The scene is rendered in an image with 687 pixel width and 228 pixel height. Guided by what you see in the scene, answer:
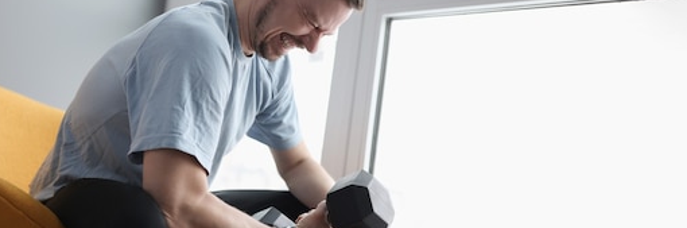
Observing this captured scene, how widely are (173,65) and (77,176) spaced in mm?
261

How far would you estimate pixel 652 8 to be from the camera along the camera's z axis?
144 cm

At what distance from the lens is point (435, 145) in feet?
5.61

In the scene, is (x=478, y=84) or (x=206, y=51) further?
(x=478, y=84)

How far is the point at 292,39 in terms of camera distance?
4.16ft

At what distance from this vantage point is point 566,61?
1.53 meters

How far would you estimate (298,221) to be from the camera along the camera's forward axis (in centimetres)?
125

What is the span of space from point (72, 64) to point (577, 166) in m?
1.46

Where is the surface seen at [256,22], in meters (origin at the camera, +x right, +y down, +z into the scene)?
(-0.15, -0.16, 1.25)

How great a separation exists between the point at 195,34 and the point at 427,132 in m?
0.81

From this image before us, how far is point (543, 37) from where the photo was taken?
158 cm

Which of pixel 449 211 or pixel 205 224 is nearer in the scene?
pixel 205 224

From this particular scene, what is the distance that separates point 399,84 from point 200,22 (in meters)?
0.79

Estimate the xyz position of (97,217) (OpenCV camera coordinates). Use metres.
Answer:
(-0.32, 0.13, 0.95)

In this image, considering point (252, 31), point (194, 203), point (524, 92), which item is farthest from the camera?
point (524, 92)

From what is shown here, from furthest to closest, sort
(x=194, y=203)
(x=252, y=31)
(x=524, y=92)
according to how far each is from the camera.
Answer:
(x=524, y=92)
(x=252, y=31)
(x=194, y=203)

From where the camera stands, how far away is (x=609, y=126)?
1439 millimetres

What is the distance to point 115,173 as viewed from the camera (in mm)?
1134

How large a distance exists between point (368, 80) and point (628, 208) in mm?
691

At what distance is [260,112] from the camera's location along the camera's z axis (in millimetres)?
1466

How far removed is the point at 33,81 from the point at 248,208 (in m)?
0.96

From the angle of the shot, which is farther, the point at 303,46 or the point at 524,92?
the point at 524,92

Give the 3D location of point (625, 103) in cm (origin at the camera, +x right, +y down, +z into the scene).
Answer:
(57, -2, 143)
